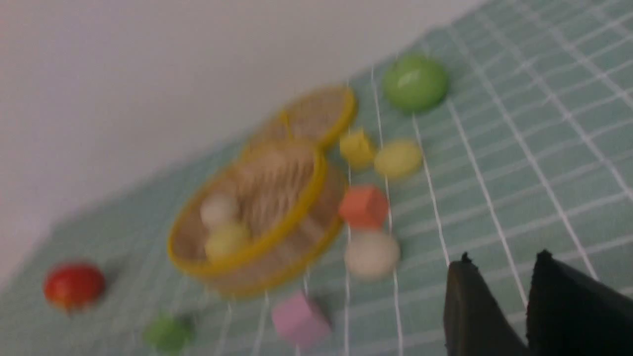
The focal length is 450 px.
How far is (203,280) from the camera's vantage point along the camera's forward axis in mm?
481

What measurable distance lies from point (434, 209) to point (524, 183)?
0.272 ft

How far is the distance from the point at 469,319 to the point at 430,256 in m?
0.32

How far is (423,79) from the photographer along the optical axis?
51.7cm

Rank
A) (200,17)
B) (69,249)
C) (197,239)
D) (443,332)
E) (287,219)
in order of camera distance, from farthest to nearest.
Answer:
(69,249) > (200,17) > (197,239) > (287,219) > (443,332)

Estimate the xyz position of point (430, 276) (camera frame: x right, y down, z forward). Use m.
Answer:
(0.088, 0.076, 0.380)

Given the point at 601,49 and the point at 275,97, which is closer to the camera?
the point at 601,49

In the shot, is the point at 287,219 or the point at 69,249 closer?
the point at 287,219

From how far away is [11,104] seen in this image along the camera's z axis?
84.4 cm

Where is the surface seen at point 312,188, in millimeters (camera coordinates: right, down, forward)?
(-14, 2, 457)

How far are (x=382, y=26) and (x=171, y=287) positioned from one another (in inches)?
19.84

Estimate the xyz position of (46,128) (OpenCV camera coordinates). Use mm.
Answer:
(-547, -113, 881)

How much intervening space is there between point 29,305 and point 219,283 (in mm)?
570

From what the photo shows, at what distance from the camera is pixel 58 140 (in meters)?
0.90

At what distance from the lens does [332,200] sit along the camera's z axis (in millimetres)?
472

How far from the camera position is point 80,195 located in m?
1.00

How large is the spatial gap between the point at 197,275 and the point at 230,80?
1.400ft

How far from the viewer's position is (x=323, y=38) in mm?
737

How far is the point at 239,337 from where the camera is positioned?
461 millimetres

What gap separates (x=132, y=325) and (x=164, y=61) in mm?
441

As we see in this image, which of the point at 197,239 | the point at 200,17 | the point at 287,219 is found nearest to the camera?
the point at 287,219

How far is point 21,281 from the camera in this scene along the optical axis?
954 mm

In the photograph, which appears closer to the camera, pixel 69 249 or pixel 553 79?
pixel 553 79
